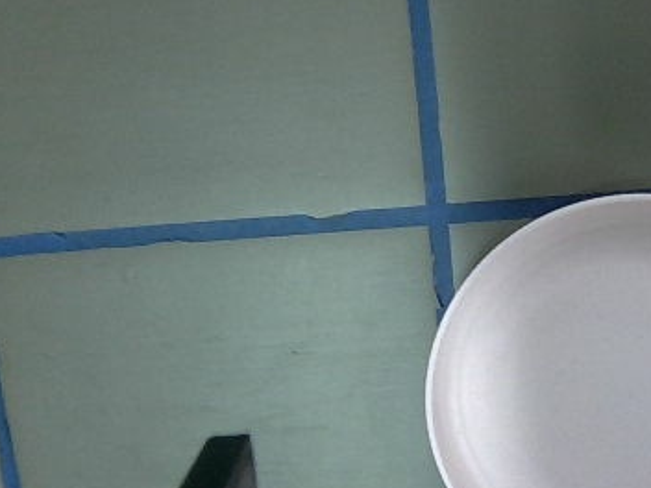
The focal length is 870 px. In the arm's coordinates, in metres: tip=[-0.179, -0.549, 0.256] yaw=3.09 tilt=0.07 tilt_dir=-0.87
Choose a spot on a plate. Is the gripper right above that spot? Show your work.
Plate: at (627, 355)
Going straight down, the gripper lands at: (513, 250)
Error right in the image ≈ 0.055 m
Error up in the image ≈ -0.056 m
Image right, in the arm's axes = (cos(yaw), sin(yaw)) = (cos(3.09), sin(3.09)) = (-0.999, 0.052)
Image up, in the arm's axes = (-sin(yaw), cos(yaw)) = (-0.052, -0.999)
Move = error right × image right + error up × image up = 0.055 × (-0.999, 0.052) + (-0.056) × (-0.052, -0.999) = (-0.052, 0.059) m
New position = tip + move = (-0.179, -0.549) + (-0.052, 0.059) = (-0.231, -0.490) m
Length of the move = √((-0.052)² + 0.059²) = 0.079 m
Lined up (within 0.02 m)? 0.079 ≥ 0.02, so no
